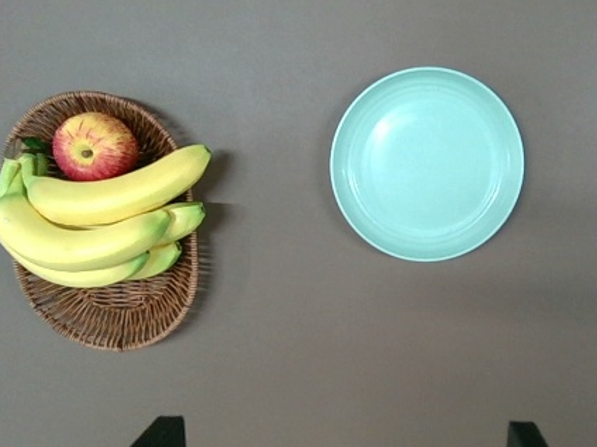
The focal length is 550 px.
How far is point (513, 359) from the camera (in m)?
0.626
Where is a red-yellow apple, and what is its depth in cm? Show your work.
Pixel: (93, 148)
Endpoints: (92, 113), (98, 179)
Span in the image = √((98 - 92)² + (179 - 113)²) = 66 px
Physical span ≈ 6.4 cm
Depth = focal length · physical span / span in the image = 550 · 6.4 / 66 = 53.3 cm
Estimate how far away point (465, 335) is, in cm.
62.2
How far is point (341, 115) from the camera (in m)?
0.578
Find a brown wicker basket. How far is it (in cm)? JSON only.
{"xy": [126, 316], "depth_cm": 61.8}
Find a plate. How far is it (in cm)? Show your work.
Pixel: (425, 149)
Endpoints: (330, 164), (523, 164)
Span in the image = 523 - 330 = 193 px
Physical span ≈ 19.9 cm
Depth = focal length · physical span / span in the image = 550 · 19.9 / 193 = 56.7 cm
